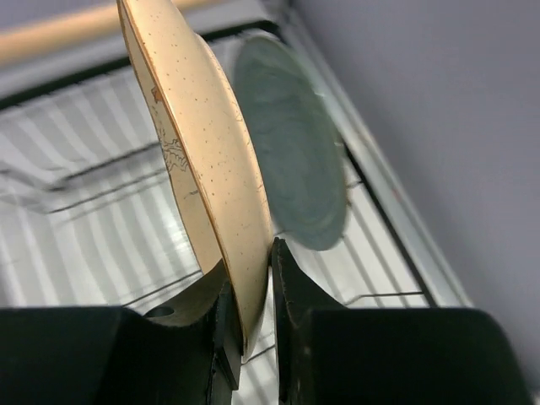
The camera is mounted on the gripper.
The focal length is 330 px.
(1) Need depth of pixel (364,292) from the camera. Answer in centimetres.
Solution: I'd say 43.1 centimetres.
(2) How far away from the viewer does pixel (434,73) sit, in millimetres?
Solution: Looks like 363 millimetres.
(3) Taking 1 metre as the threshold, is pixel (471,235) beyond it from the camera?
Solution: no
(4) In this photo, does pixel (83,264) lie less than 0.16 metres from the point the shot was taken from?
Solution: no
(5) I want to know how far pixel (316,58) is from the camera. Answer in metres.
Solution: Approximately 0.530 metres.
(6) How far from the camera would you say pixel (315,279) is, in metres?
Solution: The depth is 0.426 metres.
